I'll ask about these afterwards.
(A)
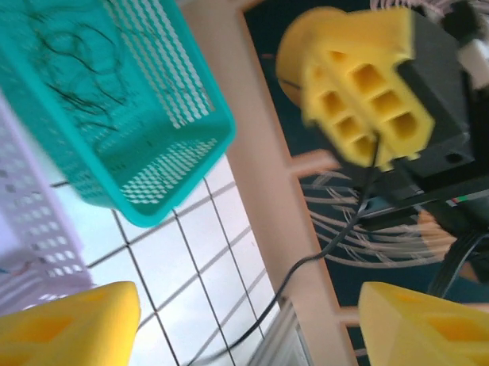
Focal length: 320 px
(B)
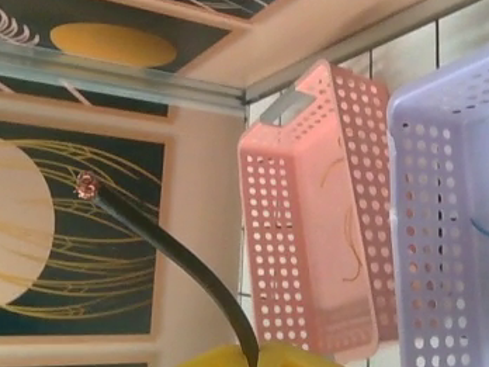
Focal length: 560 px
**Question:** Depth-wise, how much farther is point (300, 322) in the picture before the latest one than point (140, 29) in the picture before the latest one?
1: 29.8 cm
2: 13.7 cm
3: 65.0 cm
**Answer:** 1

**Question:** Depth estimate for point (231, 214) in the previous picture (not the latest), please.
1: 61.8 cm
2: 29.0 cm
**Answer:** 1

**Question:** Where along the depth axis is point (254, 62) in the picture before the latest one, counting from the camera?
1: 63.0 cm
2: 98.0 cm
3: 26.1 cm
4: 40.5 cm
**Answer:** 1

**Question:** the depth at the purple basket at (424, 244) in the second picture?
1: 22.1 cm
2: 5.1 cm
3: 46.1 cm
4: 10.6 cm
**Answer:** 3

